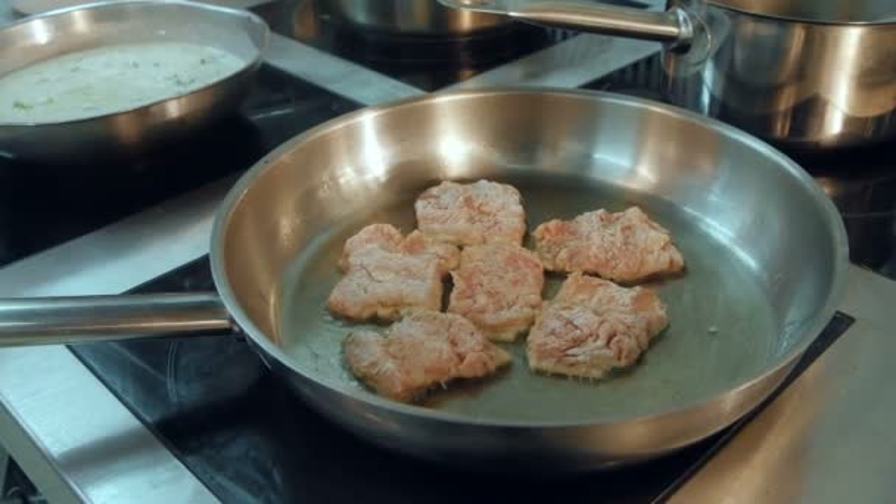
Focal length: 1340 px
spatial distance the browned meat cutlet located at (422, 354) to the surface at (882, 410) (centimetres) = 23.4
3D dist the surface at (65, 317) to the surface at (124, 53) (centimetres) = 40.5
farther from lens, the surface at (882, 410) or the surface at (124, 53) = surface at (124, 53)
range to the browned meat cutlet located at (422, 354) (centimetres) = 69.0
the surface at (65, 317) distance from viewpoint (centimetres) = 65.4
